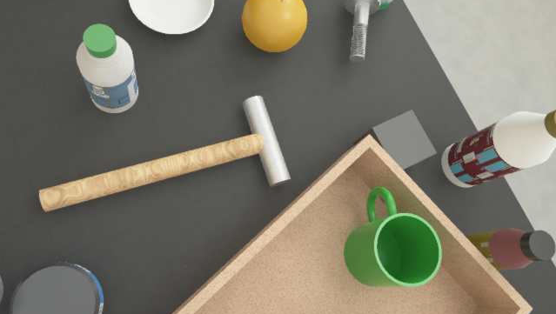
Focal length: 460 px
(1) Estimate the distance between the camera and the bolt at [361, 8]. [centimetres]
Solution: 62.8
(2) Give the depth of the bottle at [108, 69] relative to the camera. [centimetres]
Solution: 45.4
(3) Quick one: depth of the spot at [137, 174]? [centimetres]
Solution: 50.7
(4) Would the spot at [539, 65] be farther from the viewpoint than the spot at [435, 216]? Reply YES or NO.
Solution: YES
